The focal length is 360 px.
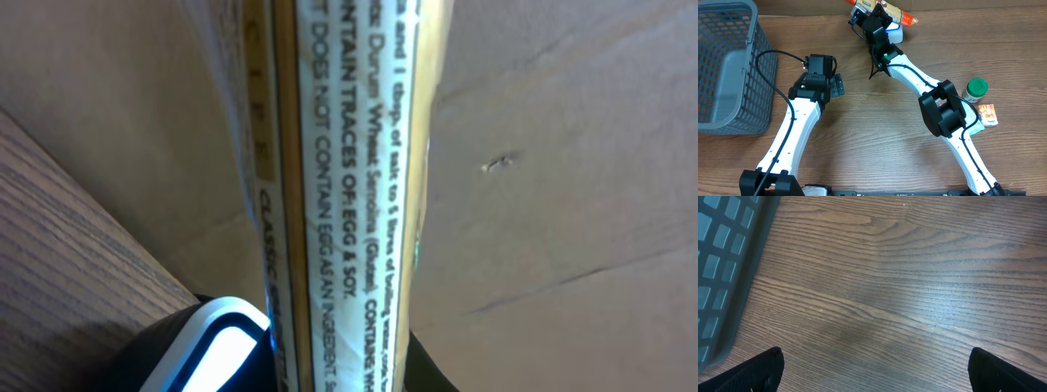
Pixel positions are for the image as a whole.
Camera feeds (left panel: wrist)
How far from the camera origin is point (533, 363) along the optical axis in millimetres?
259

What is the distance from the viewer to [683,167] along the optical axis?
174 mm

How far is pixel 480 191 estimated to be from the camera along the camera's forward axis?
0.198m

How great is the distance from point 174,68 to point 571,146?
8.32 inches

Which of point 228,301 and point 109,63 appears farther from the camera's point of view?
point 109,63

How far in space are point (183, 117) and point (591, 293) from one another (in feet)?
0.886

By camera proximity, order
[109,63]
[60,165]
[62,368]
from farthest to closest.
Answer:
[60,165]
[109,63]
[62,368]

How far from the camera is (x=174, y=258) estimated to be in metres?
0.256

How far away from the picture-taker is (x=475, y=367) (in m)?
0.270

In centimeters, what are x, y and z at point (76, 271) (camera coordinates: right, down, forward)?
(-15.1, 4.3, 19.6)

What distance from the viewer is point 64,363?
174mm

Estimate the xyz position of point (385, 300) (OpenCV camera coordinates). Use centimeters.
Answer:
(0.7, 1.9, 6.3)

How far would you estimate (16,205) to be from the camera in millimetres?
186

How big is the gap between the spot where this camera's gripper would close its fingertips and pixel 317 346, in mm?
29

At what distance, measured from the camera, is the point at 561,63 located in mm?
160

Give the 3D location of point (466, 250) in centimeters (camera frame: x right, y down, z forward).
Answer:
(7.4, 3.5, 21.9)

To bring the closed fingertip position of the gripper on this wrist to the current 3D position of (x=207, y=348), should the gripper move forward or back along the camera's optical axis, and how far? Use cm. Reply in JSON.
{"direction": "forward", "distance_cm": 5.2}

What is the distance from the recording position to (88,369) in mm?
181

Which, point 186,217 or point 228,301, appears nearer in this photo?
point 228,301

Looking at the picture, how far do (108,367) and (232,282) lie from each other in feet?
0.298

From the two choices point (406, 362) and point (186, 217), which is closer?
point (406, 362)

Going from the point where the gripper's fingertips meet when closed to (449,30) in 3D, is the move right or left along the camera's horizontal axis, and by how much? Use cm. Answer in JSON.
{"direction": "right", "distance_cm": 4.8}

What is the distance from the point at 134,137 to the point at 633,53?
263 millimetres

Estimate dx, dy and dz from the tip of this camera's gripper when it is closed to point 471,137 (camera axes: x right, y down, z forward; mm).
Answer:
(65, -64, 88)

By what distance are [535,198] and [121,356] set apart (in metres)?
0.238

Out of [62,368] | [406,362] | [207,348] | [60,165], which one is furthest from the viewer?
[60,165]

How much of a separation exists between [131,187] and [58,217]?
42mm
